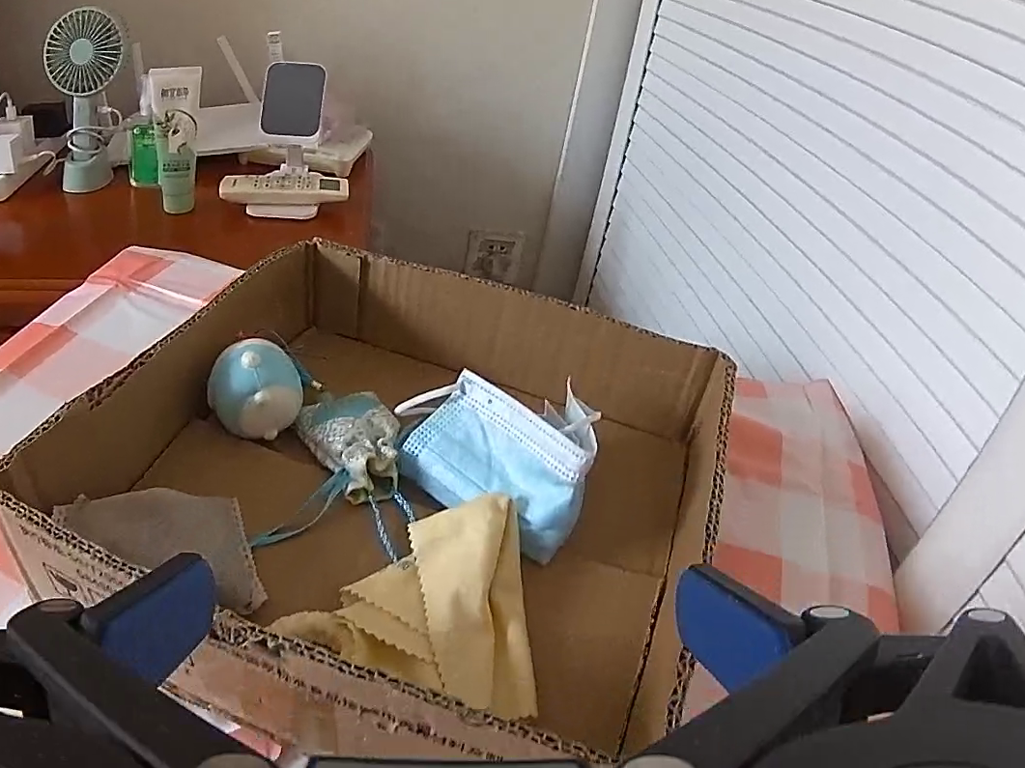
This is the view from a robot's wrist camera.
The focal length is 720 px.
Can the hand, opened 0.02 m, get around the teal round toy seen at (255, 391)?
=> no
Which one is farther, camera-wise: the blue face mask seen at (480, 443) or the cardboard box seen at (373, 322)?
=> the cardboard box
